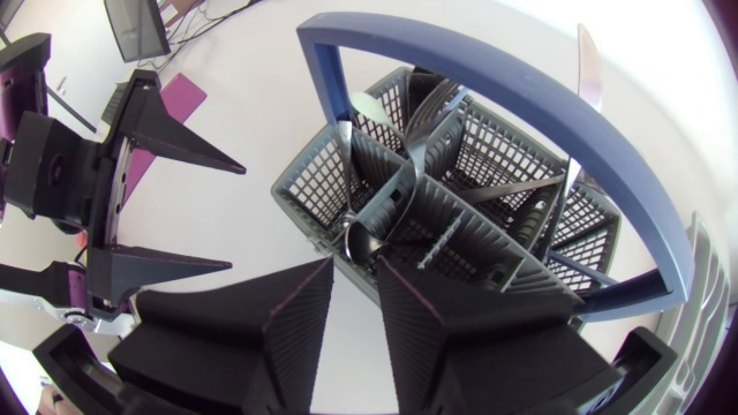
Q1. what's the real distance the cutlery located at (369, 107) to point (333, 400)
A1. About 10.9 in, straight-line.

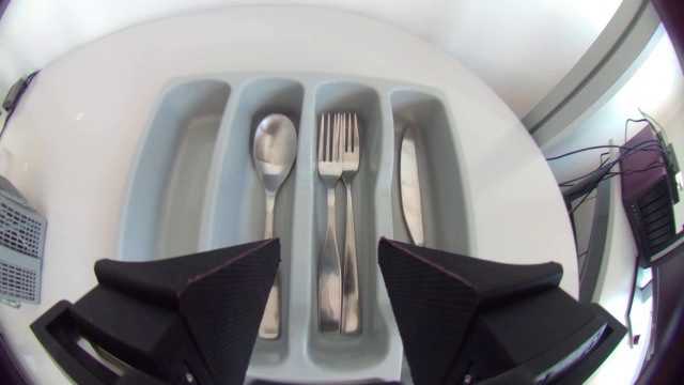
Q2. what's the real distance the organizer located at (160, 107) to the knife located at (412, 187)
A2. About 10.0 in, straight-line.

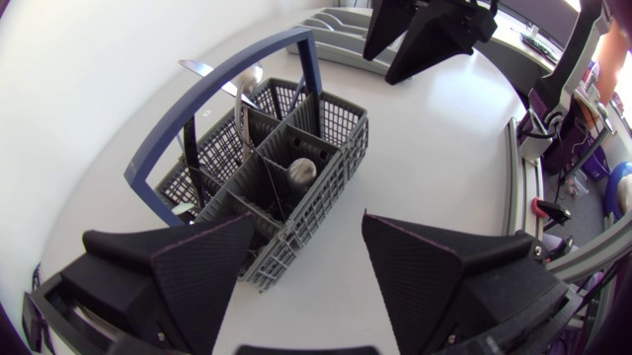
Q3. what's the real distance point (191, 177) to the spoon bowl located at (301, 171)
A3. About 4.6 in, straight-line.

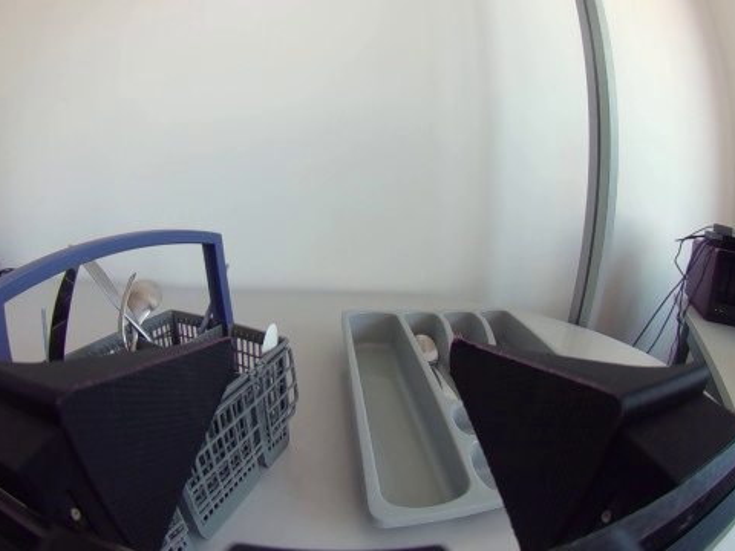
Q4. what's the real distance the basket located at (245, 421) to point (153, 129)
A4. About 30.2 in, straight-line.

